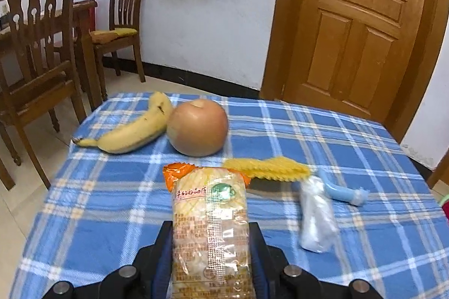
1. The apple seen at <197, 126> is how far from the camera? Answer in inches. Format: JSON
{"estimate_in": 9.2}
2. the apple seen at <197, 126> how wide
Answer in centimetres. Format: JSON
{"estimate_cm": 6.8}
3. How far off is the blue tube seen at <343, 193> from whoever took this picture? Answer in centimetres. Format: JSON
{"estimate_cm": 22.9}
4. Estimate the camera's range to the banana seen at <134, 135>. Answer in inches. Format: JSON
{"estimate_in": 10.0}
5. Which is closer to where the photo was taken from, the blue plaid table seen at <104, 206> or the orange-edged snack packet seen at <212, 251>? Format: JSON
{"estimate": "orange-edged snack packet"}
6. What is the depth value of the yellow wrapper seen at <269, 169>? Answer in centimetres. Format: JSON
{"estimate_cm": 21.0}
